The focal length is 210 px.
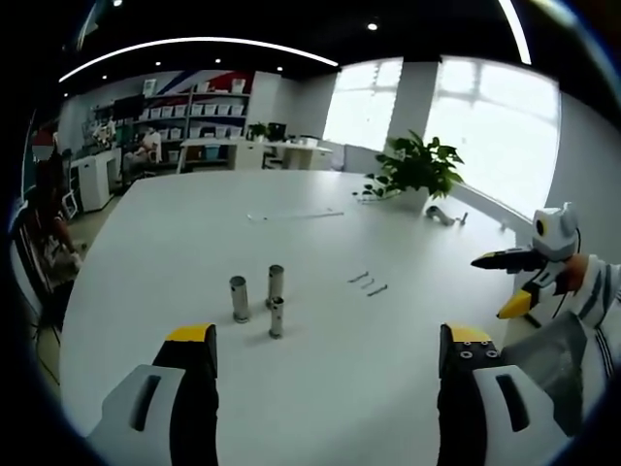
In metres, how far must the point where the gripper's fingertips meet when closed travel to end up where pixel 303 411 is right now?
0.126

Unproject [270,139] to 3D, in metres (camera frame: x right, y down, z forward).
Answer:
(-0.959, -1.715, 3.215)

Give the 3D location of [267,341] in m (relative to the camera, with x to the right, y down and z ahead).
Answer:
(-0.071, 0.128, 0.222)

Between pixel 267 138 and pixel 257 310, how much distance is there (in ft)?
11.573

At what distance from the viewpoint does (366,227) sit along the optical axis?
587 millimetres

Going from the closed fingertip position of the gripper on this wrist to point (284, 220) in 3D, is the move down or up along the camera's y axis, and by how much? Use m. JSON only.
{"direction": "up", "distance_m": 0.101}

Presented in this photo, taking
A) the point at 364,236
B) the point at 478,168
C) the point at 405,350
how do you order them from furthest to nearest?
the point at 478,168 → the point at 364,236 → the point at 405,350

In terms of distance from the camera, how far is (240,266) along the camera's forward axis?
0.333 metres

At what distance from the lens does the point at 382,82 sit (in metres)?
2.660

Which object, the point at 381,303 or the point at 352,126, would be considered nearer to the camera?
the point at 381,303

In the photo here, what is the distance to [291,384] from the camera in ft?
0.583

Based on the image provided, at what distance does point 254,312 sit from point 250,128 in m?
3.379

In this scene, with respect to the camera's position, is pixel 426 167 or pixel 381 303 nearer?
pixel 381 303

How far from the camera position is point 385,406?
165 mm

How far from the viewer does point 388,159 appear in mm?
819

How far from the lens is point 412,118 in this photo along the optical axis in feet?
7.578

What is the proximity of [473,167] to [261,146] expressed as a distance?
277.5cm

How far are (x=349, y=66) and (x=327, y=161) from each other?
7.623 ft

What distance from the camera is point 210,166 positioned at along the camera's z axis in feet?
13.224

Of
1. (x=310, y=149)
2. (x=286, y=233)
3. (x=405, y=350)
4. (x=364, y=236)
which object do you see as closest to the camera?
(x=405, y=350)

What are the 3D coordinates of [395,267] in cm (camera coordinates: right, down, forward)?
(15.3, 6.5, 42.5)

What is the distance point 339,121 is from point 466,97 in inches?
100.91

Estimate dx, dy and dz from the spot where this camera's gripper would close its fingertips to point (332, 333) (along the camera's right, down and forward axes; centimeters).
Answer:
(0.6, 7.0, 13.8)

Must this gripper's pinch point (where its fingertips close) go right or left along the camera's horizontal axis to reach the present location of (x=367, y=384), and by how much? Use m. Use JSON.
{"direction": "right", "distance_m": 0.045}

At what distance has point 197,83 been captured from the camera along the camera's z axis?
3061mm

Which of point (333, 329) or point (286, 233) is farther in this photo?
point (286, 233)

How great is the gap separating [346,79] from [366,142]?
1.637 meters
